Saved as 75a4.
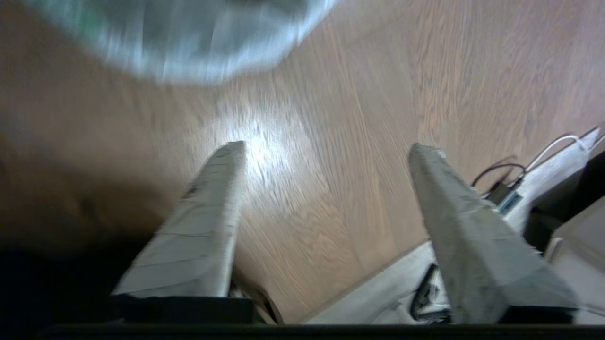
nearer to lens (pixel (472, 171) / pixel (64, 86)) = Pixel (64, 86).
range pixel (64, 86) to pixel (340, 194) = 55.9 cm.
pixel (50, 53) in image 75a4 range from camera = 38.8 cm.
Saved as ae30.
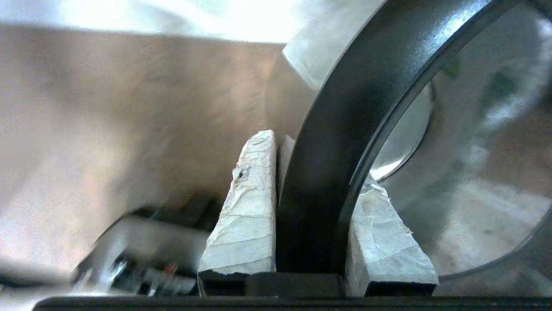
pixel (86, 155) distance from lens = 91.8 cm.
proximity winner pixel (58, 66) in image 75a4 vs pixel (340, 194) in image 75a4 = Pixel (58, 66) in image 75a4.
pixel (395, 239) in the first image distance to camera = 96.8 cm.
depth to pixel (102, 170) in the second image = 92.4 cm.
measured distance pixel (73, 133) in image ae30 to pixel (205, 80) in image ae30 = 49.8 cm.
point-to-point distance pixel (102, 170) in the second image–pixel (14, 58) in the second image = 44.7 cm.
